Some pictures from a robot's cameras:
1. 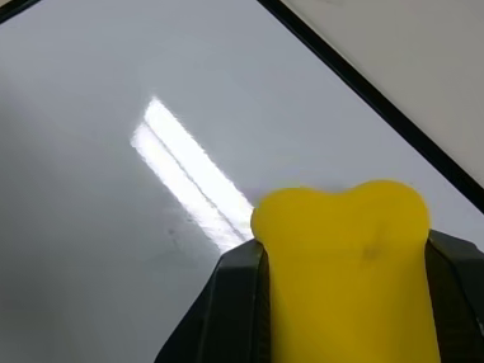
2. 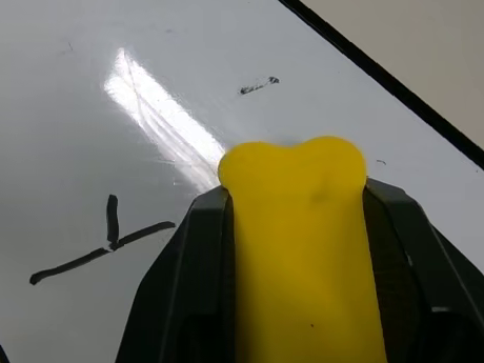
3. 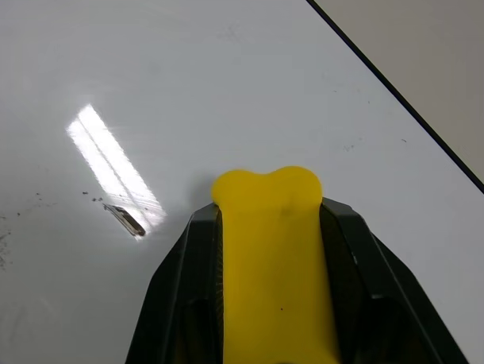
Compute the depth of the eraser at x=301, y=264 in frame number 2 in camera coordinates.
Estimated at 3.4 inches.
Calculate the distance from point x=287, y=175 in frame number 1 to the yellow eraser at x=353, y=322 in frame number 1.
My estimate is 1.7 inches.
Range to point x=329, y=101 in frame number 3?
About 5.7 inches from the camera.
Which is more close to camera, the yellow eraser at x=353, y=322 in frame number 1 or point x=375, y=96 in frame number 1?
I'd say the yellow eraser at x=353, y=322 in frame number 1.
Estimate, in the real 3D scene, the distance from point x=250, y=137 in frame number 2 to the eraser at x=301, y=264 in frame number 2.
About 1.8 inches.
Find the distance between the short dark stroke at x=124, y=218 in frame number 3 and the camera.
Its depth is about 4.2 inches.
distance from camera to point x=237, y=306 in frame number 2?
Approximately 3.3 inches.
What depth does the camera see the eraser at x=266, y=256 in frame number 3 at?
Roughly 3.3 inches.
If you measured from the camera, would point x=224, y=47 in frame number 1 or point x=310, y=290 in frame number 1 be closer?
Pretty sure it's point x=310, y=290 in frame number 1.
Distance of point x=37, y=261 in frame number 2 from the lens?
The depth is 4.4 inches.
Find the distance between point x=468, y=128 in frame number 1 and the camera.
That's 4.9 inches.
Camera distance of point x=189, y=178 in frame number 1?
Somewhere near 4.8 inches.
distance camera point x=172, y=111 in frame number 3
4.9 inches.
